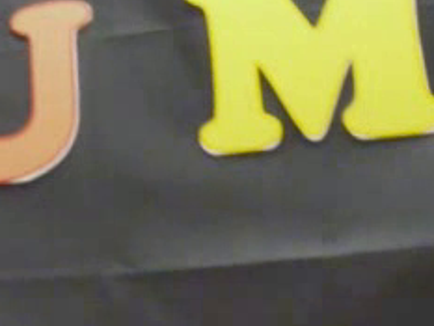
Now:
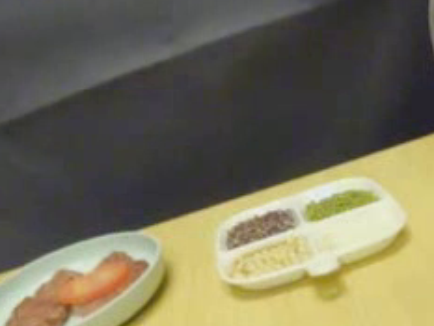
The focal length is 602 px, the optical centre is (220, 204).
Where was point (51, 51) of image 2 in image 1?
[212, 217]
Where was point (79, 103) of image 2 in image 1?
[228, 272]
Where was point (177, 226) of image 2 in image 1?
out of view
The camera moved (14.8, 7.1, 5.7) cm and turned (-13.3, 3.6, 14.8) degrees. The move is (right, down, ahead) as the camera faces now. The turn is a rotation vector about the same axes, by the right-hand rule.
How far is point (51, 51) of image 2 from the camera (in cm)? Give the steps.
Match in image 1: (212, 217)
Lens distortion: too large to triangulate
Depth by eye ≈ 75.0 cm
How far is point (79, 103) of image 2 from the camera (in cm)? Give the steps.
Match in image 1: (228, 272)
Lens distortion: too large to triangulate
Depth by eye ≈ 76.8 cm
